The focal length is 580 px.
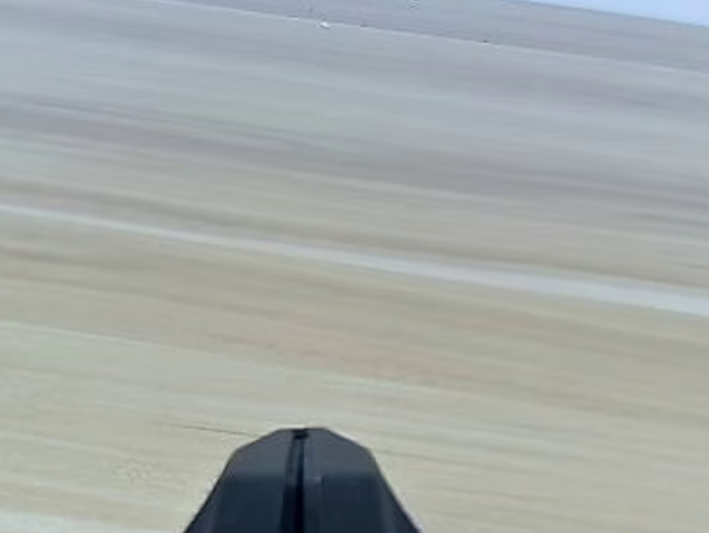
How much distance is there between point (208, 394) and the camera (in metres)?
0.151

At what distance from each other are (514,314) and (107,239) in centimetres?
14.2

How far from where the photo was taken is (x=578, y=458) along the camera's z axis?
0.153m

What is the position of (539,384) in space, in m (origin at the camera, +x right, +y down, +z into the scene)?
(0.054, 0.035, 0.174)

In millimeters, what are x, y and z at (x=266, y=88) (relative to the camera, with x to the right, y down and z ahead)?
(-49, -95, 340)

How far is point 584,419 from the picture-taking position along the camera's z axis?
0.165 metres

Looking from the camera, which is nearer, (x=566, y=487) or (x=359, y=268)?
(x=566, y=487)

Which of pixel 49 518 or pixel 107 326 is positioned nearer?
pixel 49 518

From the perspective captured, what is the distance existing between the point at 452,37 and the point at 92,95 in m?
0.292

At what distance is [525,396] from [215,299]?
0.098 metres

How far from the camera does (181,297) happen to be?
18.3 centimetres

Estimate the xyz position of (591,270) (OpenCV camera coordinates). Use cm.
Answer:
(8.6, 0.3, 23.0)

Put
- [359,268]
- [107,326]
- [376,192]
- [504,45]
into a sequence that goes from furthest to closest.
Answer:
[504,45]
[376,192]
[359,268]
[107,326]

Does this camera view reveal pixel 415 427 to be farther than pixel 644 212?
No

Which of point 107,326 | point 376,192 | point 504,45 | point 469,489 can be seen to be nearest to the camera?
point 469,489

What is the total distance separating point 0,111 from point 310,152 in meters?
0.144

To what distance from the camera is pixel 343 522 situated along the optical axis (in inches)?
2.54

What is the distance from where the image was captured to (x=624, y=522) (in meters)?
0.137

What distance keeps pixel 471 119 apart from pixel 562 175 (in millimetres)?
70

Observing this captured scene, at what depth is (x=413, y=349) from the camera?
0.588 feet

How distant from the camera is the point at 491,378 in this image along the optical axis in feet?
0.570

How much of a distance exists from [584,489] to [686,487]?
2.6 centimetres

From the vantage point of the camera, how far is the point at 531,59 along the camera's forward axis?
0.471 metres
